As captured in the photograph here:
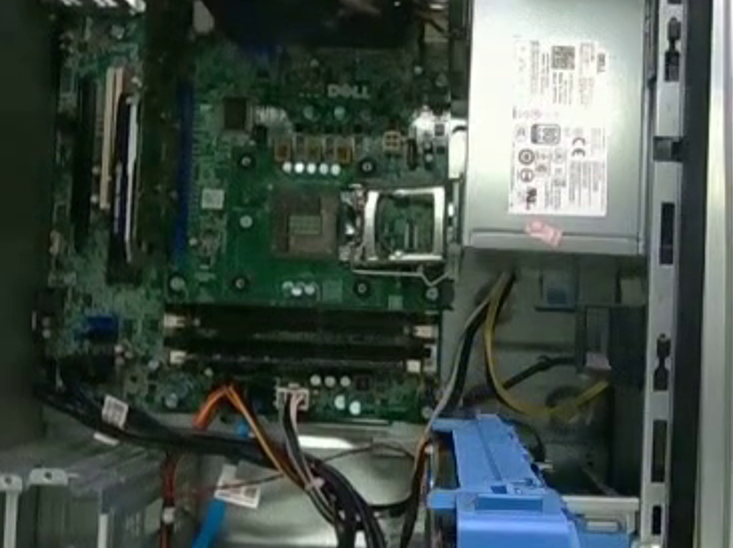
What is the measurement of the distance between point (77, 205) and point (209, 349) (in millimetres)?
121

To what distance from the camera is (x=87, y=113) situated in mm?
508

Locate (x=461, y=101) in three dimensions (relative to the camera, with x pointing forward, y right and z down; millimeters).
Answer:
(494, 59, -107)

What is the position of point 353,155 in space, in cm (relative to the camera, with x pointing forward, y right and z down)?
(49.3, -0.7, -7.3)

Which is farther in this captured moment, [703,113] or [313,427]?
[313,427]

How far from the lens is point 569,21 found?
34.6 centimetres

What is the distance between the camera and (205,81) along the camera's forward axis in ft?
1.660

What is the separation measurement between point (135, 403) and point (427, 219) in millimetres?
210

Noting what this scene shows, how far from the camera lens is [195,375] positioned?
1.607 ft

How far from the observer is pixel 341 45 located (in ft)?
1.486

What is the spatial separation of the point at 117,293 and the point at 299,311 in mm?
113

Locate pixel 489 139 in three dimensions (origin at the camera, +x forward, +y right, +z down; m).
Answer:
(0.345, 0.054, -0.059)

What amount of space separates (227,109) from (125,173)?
0.094m

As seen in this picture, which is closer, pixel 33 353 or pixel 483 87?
pixel 483 87

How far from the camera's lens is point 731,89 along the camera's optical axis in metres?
0.496

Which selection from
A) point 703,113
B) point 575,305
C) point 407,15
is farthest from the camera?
point 575,305

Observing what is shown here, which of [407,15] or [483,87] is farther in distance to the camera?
[407,15]

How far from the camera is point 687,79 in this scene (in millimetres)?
327

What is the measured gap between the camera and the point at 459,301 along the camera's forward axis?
0.488 meters

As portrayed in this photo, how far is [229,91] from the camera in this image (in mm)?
504

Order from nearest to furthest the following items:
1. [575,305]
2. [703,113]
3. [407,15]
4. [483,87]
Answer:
[703,113] → [483,87] → [407,15] → [575,305]

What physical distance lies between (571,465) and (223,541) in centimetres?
22.2

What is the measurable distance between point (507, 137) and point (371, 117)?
16.3cm
